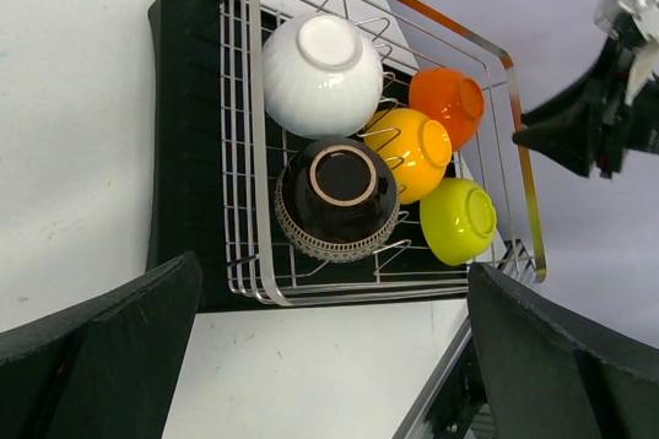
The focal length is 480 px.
Query: would sliding the lime green bowl at column 458, row 218 to the right take it further from the gripper?
Result: Yes.
Query: Which way does the rack at column 268, row 270 need to move relative to the camera to reach the lime green bowl at column 458, row 218, farther or closer?
Result: Farther.
Query: Hey, can you tell whether the gripper is left or right of the rack at column 268, row 270 in this picture?
Result: Right.
Query: Assuming the fingertips can cover 5 in in a straight line, is the black tray at column 188, row 222 close enough for them to reach?
Result: No.
